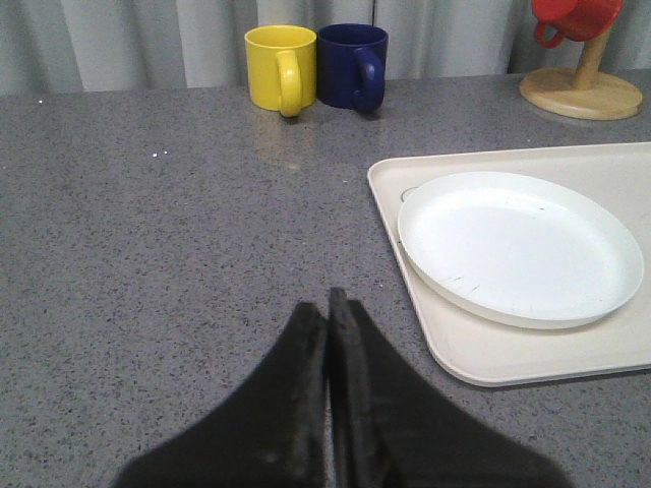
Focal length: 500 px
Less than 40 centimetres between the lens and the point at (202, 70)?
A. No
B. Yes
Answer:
A
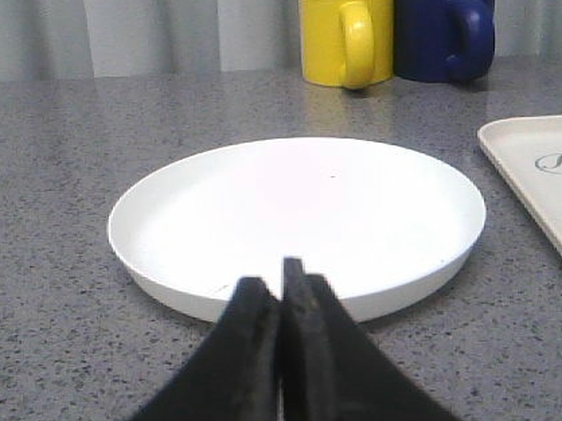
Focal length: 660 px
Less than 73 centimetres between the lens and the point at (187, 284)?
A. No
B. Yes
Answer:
B
